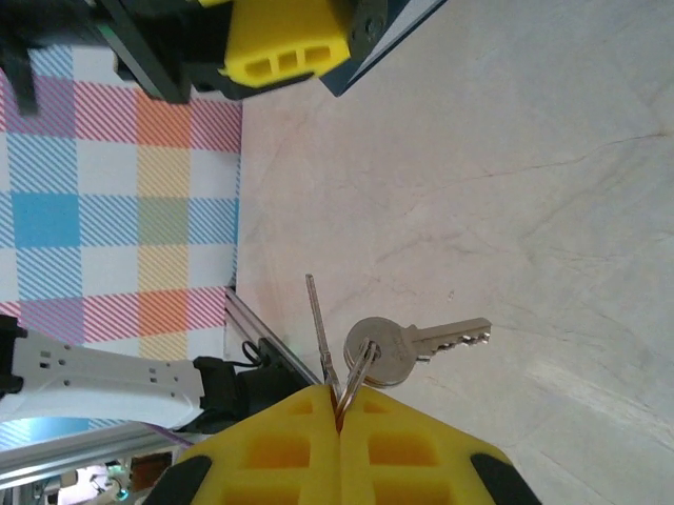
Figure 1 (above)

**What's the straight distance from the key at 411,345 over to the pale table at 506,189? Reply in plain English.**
The segment joining the key at 411,345 and the pale table at 506,189 has a length of 19.7 cm.

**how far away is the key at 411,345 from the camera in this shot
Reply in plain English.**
In this image, the depth of the key at 411,345 is roughly 10.0 cm.

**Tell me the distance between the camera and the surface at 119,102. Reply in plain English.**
The image puts the surface at 119,102 at a depth of 66.3 cm.

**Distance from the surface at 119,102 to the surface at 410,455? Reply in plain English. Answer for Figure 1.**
Going straight from the surface at 410,455 to the surface at 119,102 covers 74.5 cm.

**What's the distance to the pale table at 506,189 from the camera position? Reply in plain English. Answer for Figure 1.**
The depth of the pale table at 506,189 is 26.3 cm.

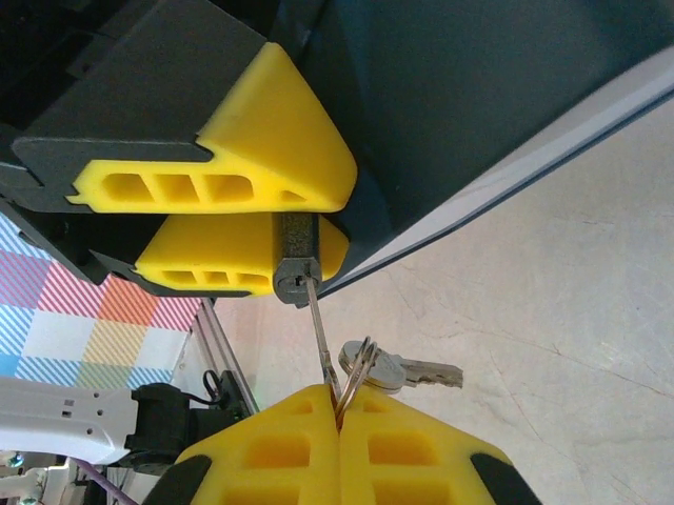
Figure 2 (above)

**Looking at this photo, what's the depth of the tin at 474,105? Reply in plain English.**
Measured from the camera, the tin at 474,105 is 8.2 cm away.

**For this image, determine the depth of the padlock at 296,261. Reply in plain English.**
The depth at the padlock at 296,261 is 10.1 cm.

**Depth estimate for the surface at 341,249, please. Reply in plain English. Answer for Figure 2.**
The surface at 341,249 sits 12.3 cm from the camera.

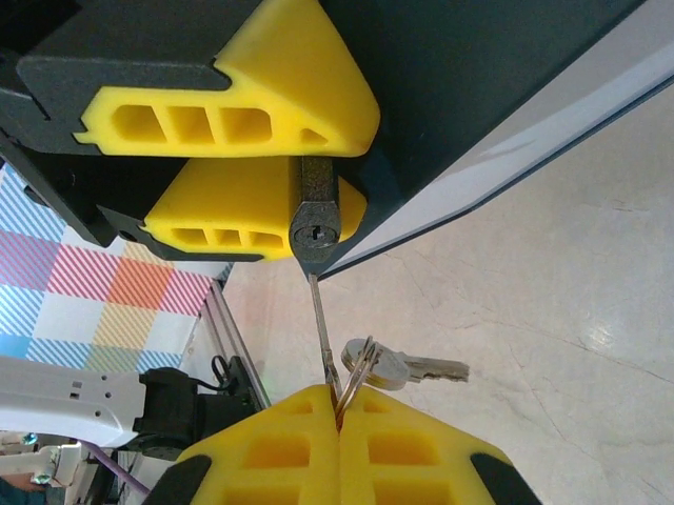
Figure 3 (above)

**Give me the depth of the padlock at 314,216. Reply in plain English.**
As far as I can tell, the padlock at 314,216 is 9.8 cm from the camera.

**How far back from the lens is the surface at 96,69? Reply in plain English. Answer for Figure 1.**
The surface at 96,69 lies at roughly 63.8 cm from the camera.

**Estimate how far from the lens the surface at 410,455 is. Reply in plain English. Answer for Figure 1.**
From where the picture was taken, the surface at 410,455 is about 7.2 cm away.

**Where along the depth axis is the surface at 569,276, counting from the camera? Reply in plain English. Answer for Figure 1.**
From the lens, the surface at 569,276 is about 22.9 cm away.

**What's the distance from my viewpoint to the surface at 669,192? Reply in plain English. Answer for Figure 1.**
The image puts the surface at 669,192 at a depth of 18.8 cm.

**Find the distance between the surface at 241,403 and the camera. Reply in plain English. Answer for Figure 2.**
The surface at 241,403 has a depth from the camera of 53.7 cm.

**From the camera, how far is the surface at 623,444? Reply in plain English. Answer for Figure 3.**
The distance from the camera to the surface at 623,444 is 20.2 cm.

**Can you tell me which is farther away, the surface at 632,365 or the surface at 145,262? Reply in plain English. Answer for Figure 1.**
Of the surface at 632,365 and the surface at 145,262, the more distant from the viewpoint is the surface at 145,262.

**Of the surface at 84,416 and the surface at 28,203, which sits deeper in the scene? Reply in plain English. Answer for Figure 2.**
For the surface at 84,416 versus the surface at 28,203, the deeper object is the surface at 84,416.

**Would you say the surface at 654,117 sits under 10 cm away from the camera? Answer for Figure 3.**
No

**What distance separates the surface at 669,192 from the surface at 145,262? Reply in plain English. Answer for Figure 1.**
Measured point to point, the surface at 669,192 and the surface at 145,262 are 74.1 cm apart.

